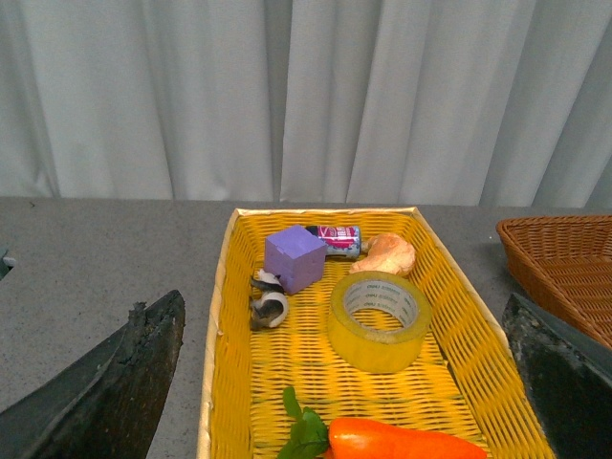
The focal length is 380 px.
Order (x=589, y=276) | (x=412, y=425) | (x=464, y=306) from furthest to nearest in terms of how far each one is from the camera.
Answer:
(x=589, y=276), (x=464, y=306), (x=412, y=425)

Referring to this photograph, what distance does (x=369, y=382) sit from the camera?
0.395m

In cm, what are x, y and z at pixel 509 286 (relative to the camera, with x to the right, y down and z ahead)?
(29.4, 7.4, 54.7)

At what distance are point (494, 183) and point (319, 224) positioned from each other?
40.1 centimetres

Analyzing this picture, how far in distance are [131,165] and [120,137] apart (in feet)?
0.174

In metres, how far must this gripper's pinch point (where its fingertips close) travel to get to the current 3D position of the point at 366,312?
0.392

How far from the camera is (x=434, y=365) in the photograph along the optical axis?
41.5 centimetres

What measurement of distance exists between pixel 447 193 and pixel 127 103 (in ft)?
1.923

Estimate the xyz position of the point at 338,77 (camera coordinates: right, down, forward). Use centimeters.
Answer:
(5.3, -25.0, 60.6)

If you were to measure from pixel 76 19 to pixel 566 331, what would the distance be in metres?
0.674

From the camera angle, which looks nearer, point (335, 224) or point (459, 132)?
point (335, 224)

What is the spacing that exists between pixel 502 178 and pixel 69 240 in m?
0.775

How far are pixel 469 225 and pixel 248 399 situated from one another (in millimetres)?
512

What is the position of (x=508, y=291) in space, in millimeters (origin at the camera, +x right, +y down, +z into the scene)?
(287, 79, 536)

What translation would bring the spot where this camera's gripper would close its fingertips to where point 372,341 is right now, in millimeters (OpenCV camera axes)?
(56, 87, 275)

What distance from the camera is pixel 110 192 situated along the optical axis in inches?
27.30

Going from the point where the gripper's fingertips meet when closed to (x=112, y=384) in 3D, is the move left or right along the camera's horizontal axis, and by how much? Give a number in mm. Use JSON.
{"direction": "left", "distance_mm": 45}

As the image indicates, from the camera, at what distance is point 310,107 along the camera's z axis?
1.979 ft

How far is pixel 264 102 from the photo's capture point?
0.616 m

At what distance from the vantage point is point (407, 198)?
74.0cm

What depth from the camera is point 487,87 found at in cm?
61.6

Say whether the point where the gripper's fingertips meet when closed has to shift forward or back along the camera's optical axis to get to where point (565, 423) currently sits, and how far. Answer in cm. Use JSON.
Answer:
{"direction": "back", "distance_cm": 2.3}

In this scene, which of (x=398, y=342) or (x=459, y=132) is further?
(x=459, y=132)

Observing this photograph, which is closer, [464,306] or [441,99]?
[464,306]

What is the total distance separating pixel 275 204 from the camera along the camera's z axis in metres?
0.711

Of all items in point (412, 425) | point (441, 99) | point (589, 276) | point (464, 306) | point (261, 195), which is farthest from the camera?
point (261, 195)

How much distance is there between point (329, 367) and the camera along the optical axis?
408 millimetres
